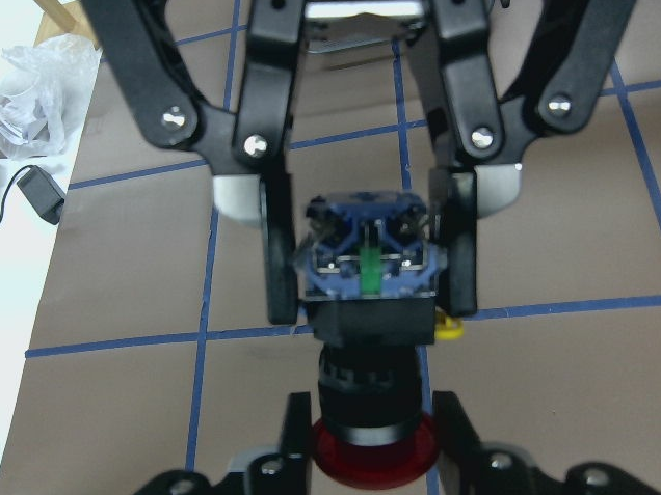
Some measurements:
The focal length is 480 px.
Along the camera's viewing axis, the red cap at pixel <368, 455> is 5.3 in out.
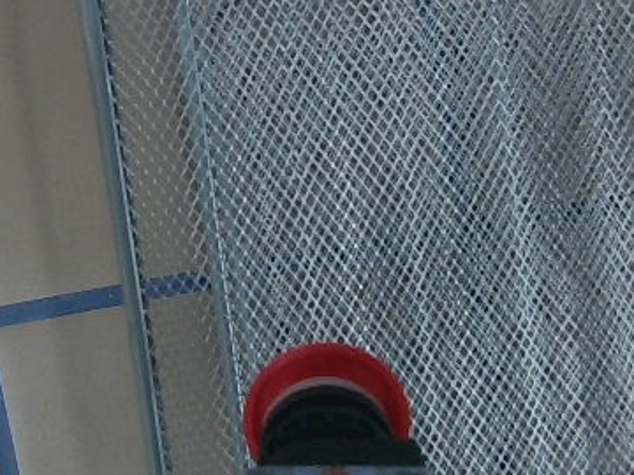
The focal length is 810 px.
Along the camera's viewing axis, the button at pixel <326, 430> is 6.7 in out.
